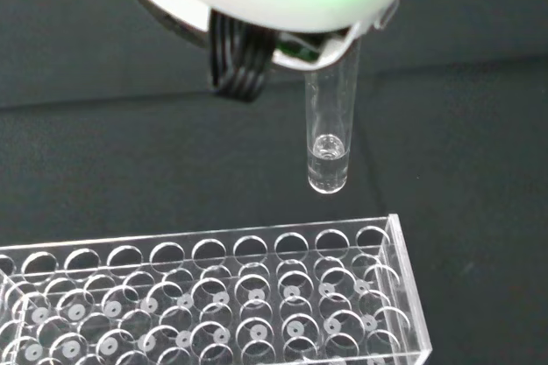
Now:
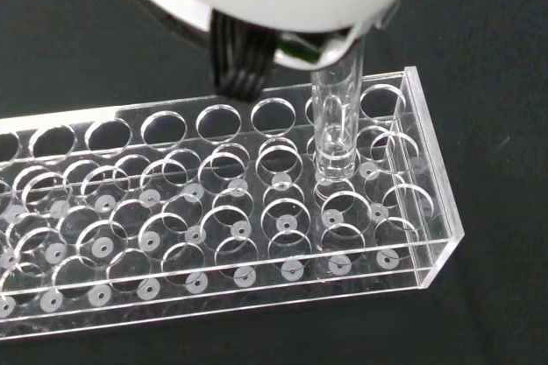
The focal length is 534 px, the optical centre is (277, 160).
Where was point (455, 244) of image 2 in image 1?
[426, 356]
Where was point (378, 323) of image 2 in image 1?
out of view
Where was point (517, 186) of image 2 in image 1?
[480, 305]
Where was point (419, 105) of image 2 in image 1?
[399, 245]
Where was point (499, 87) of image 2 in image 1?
[465, 221]
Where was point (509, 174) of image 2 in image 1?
[474, 295]
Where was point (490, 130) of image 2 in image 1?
[458, 257]
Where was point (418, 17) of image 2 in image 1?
[401, 160]
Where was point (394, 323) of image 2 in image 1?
out of view
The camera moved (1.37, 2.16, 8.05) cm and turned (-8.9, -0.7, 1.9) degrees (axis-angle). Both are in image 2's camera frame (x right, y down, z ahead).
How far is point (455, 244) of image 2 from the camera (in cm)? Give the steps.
Same point in image 1: (426, 356)
Lens distortion: small
Corrected for the turn = (426, 356) rotated by (8.9, 0.7, -1.9) degrees = (431, 262)
Parallax in x = 431 - 455 = -24 px
Pixels from centre = 431 - 277 = 154 px
Depth = (focal length * move right - pixels from centre * move ahead) / parallax = (534 * 1.37 - 154 * 8.05) / (-24) = (731.58 - 1239.7) / (-24) = -508.12 / (-24) = 21.2 cm
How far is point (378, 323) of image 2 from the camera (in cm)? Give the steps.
Same point in image 1: out of view, so can't triangulate
Estimated depth: about 25.6 cm
